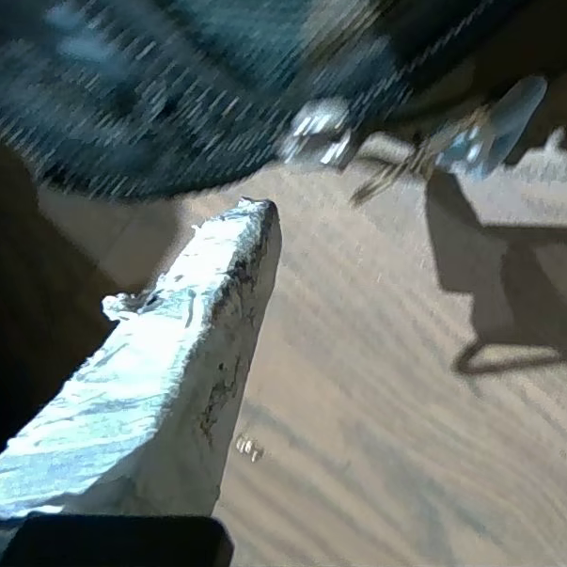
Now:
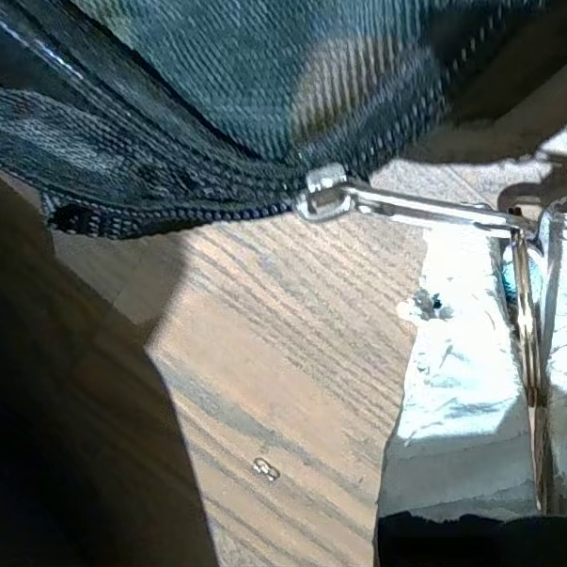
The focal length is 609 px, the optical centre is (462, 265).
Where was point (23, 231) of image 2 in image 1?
[4, 178]
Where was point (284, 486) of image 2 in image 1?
[267, 466]
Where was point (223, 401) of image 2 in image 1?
hidden
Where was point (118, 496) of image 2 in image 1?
hidden
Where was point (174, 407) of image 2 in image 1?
hidden
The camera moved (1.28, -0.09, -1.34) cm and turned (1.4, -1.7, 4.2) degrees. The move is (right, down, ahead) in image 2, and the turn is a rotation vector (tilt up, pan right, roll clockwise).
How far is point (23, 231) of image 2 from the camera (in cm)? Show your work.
In image 1: (4, 178)
Lens distortion: too large to triangulate
Estimated depth ≈ 31.8 cm
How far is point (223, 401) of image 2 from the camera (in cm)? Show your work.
In image 1: hidden, so can't triangulate
Estimated depth ≈ 33.2 cm
